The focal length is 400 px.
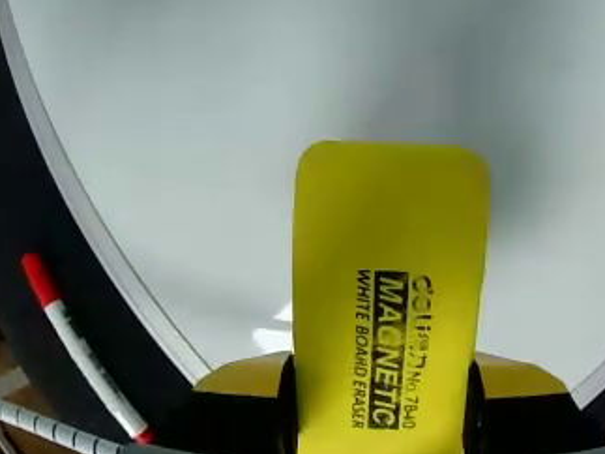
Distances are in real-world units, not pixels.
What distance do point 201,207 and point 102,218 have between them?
0.07m

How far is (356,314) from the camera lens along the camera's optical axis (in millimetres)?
89

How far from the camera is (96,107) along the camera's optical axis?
20.4cm

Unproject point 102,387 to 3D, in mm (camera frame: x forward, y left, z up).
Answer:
(217, 133, -104)

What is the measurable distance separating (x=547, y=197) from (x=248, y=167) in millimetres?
148

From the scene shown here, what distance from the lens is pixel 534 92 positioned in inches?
6.30

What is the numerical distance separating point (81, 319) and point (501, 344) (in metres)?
0.25

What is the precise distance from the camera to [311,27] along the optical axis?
0.18 metres

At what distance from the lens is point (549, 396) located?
0.07 meters

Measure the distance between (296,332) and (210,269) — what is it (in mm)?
115

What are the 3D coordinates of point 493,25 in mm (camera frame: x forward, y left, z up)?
(160, -92, 100)

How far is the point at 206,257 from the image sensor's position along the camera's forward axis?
0.649 ft

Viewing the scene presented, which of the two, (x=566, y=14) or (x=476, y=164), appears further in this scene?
(x=566, y=14)

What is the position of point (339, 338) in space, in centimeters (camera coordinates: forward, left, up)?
(9.0, -0.8, -2.6)

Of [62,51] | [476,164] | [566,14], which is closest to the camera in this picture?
[476,164]

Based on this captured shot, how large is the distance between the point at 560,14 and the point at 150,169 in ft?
0.77

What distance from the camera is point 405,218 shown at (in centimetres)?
8.6

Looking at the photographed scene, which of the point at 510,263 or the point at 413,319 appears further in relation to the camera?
the point at 510,263

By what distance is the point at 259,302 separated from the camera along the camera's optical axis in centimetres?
19.5

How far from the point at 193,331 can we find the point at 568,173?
0.21m

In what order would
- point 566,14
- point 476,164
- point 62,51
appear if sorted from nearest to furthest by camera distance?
point 476,164 → point 566,14 → point 62,51

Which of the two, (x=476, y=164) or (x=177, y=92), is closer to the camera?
(x=476, y=164)

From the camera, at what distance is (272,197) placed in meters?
0.19
